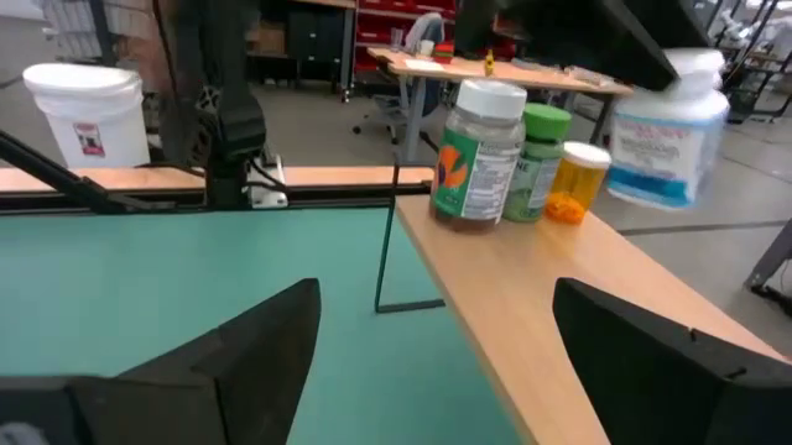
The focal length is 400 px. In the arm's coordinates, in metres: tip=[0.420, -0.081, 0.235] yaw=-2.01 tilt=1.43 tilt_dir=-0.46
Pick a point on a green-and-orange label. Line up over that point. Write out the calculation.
Green-and-orange label: pixel (477, 156)
Spot straight below the gripper: below the picture
Gap right in the picture ≈ 0.050 m
Gap up in the picture ≈ 0.196 m
Picture right, in the arm's axes = (cos(yaw), sin(yaw)) = (cos(-2.01), sin(-2.01)) = (-0.425, -0.905)
Picture up, in the arm's axes = (-sin(yaw), cos(yaw)) = (0.905, -0.425)
Move = gap right * picture right + gap up * picture up = 0.050 * (-0.425, -0.905) + 0.196 * (0.905, -0.425) = (0.156, -0.129) m
Target = tip + move = (0.420, -0.081) + (0.156, -0.129) = (0.576, -0.210) m
Length of the move = sqrt(0.156^2 + (-0.129)^2) = 0.202 m
Lined up already (within 0.02 m)? 0.202 >= 0.02, so no
